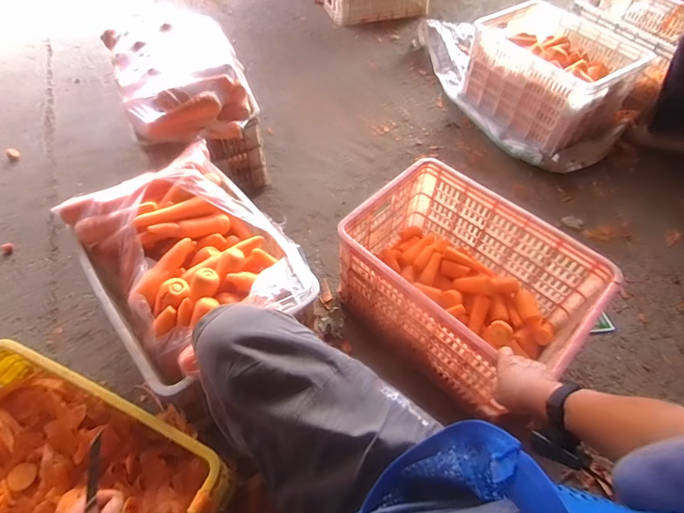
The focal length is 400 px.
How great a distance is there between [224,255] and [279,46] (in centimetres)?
142.4

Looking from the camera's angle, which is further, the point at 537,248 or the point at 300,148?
the point at 300,148

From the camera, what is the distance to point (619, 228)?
122.4 centimetres

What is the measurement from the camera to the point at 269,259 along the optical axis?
2.603 feet

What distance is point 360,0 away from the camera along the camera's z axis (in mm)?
1936

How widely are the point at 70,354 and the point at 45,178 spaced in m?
0.700

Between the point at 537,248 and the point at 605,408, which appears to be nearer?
the point at 605,408

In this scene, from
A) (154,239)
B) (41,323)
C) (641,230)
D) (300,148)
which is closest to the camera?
(154,239)

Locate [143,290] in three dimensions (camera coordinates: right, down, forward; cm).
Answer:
(-37.1, 6.3, 73.8)

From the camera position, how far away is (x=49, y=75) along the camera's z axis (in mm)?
1660

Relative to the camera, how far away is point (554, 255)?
36.11 inches

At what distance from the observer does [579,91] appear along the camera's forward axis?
124.2 cm

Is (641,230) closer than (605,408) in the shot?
No

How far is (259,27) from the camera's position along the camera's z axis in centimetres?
187.5

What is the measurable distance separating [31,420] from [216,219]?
0.503 m

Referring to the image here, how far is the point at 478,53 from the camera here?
1.475 meters

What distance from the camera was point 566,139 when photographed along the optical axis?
54.43 inches

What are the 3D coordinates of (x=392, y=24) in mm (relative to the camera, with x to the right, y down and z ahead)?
(259, -1198, 2059)

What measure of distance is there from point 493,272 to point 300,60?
4.193ft

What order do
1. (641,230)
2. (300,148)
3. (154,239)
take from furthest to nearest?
1. (300,148)
2. (641,230)
3. (154,239)

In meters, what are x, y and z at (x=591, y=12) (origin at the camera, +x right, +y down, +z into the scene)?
(0.893, -0.874, 1.453)

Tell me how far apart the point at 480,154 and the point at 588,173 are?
358 millimetres

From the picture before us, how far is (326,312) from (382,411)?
57.7cm
